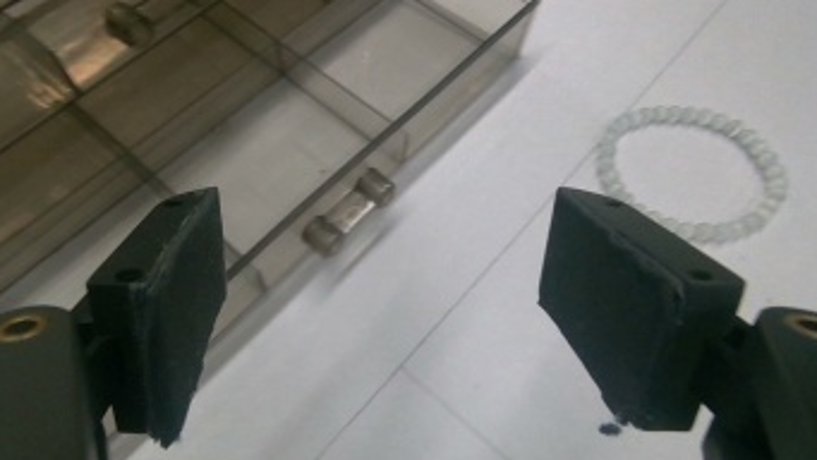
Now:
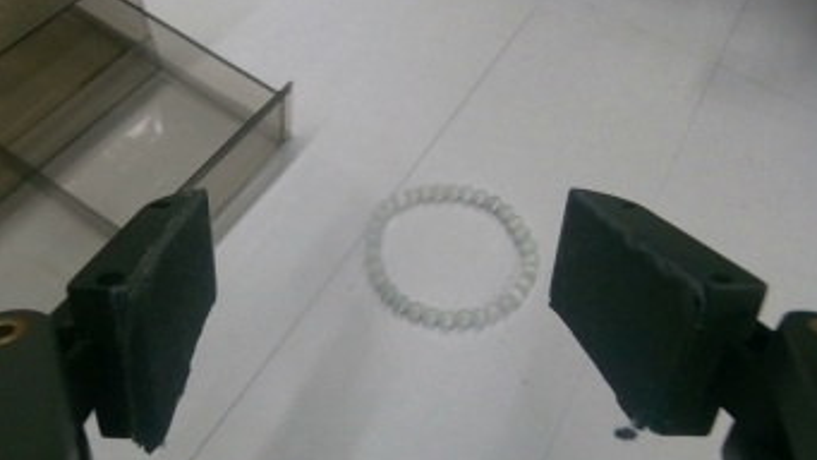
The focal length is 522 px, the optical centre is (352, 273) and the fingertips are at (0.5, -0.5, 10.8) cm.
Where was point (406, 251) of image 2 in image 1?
[640, 165]
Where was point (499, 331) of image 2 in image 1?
[741, 249]
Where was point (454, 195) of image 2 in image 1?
[689, 118]
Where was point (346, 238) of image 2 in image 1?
[578, 149]
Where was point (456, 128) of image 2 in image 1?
[690, 55]
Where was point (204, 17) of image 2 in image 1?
out of view
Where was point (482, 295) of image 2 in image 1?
[723, 213]
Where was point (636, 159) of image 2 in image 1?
out of view
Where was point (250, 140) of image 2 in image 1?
[484, 59]
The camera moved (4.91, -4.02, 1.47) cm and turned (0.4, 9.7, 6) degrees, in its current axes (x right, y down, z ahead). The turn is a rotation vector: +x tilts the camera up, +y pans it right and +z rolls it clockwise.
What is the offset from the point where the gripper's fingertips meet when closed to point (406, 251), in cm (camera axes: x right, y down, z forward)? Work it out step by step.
Match in image 1: (640, 165)
Lens distortion: small
With the camera's turn undone = (640, 165) rotated by (-0.4, -9.7, -6) degrees = (522, 153)
Disparity in x = 522 - 406 = 116 px
Pixels from centre = 522 - 352 = 170 px
Depth = (focal length * move right - pixels from centre * move ahead) / disparity = (522 * 4.91 - 170 * 1.47) / 116 = (2563.02 - 249.9) / 116 = 2313.12 / 116 = 19.9 cm
Right of the camera = (x - centre x) * depth / focal length = (406 - 352) * 19.9 / 522 = 2.1 cm
Down from the camera = (y - centre y) * depth / focal length = (251 - 273) * 19.9 / 522 = -0.8 cm
Offset = (right, down, depth) - fingertips = (2.1, -0.8, 19.9) - (0.5, -0.5, 10.8) = (1.6, -0.3, 9.1) cm
Between the fingers? no
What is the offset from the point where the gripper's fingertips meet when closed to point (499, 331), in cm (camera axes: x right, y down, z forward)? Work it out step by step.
Match in image 1: (741, 249)
Lens distortion: small
With the camera's turn undone = (741, 249) rotated by (-0.4, -9.7, -6) degrees = (614, 223)
Disparity in x = 614 - 499 = 115 px
Pixels from centre = 614 - 352 = 262 px
Depth = (focal length * move right - pixels from centre * move ahead) / disparity = (522 * 4.91 - 262 * 1.47) / 115 = (2563.02 - 385.14) / 115 = 2177.88 / 115 = 18.9 cm
Right of the camera = (x - centre x) * depth / focal length = (499 - 352) * 18.9 / 522 = 5.3 cm
Down from the camera = (y - centre y) * depth / focal length = (331 - 273) * 18.9 / 522 = 2.1 cm
Offset = (right, down, depth) - fingertips = (5.3, 2.1, 18.9) - (0.5, -0.5, 10.8) = (4.8, 2.6, 8.1) cm
Between the fingers? no
